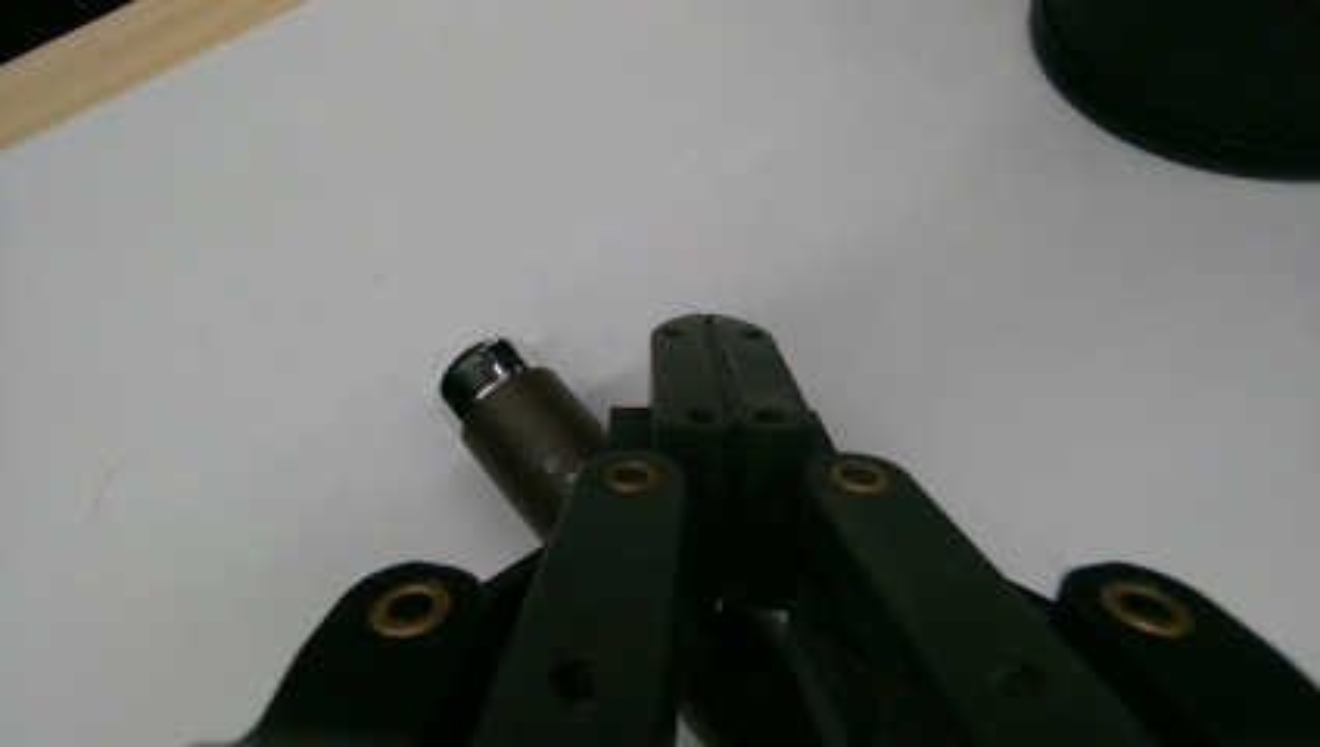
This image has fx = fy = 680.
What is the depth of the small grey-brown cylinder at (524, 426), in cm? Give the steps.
Physical size ≈ 1.7 cm
Opposite edges: (482, 466), (569, 386)
Size in the image = sqrt((569 - 482)^2 + (466 - 386)^2) = 118 px
Distance = focal length * physical size / size in the image = 680 * 1.7 / 118 = 9.8 cm
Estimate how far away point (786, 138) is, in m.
0.14
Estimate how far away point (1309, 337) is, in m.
0.11
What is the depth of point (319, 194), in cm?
16.1
